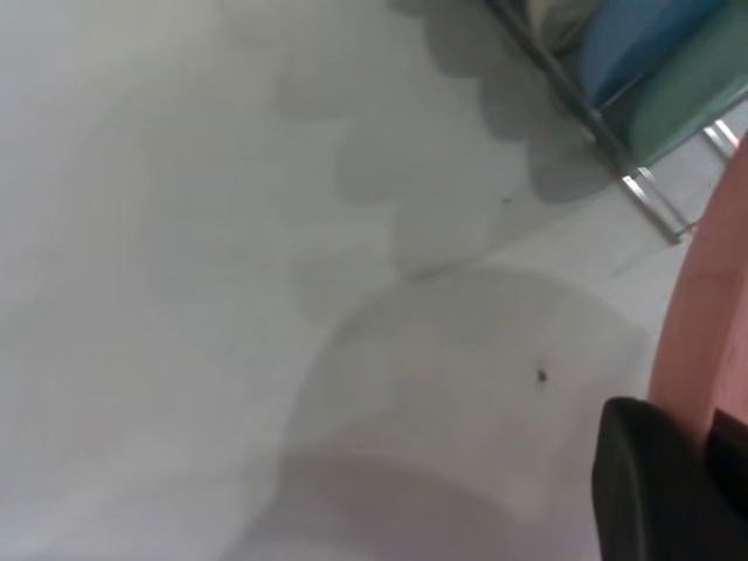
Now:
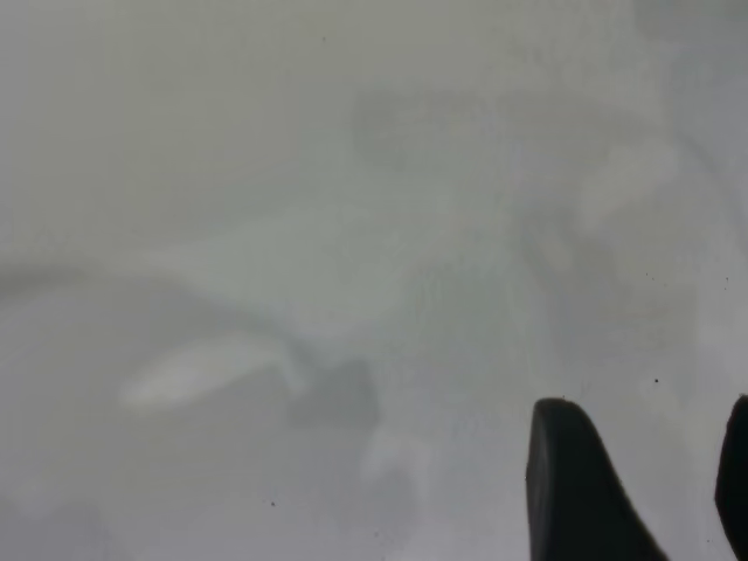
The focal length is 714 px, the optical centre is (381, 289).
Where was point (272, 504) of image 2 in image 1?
out of view
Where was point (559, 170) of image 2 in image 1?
[287, 352]
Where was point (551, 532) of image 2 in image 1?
on the gripper
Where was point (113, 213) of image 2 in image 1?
out of view
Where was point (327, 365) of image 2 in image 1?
out of view
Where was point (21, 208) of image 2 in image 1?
out of view
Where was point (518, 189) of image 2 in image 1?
[240, 389]
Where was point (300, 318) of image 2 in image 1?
out of view
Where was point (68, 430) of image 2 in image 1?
out of view
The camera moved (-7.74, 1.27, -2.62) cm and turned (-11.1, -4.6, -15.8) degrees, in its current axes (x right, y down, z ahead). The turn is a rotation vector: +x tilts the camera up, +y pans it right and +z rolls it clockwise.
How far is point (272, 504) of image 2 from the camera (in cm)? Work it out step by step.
Match in image 1: out of view, so can't triangulate
Depth: about 21.2 cm
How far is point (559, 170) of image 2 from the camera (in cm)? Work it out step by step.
Match in image 1: (287, 352)
Lens distortion: small
Corrected for the turn = (287, 352) rotated by (11.1, 4.6, 15.8) degrees = (349, 195)
Disparity in x = 349 - 559 = -210 px
Pixels from centre = 349 - 381 = -32 px
Depth = (focal length * move right - pixels from centre * move ahead) / disparity = (714 * (-7.74) - (-32) * (-2.62)) / (-210) = (-5526.36 - 83.84) / (-210) = -5610.2 / (-210) = 26.7 cm
